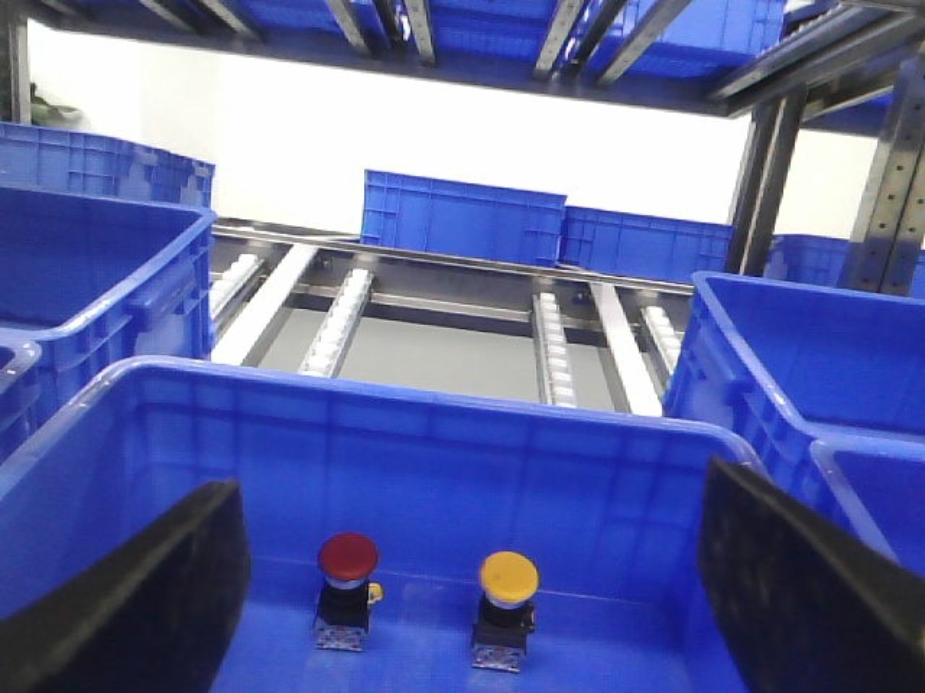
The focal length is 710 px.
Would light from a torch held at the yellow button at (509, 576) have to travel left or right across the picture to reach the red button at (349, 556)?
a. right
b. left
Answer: b
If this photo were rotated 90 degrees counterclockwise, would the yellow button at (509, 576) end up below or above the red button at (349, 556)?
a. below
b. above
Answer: b
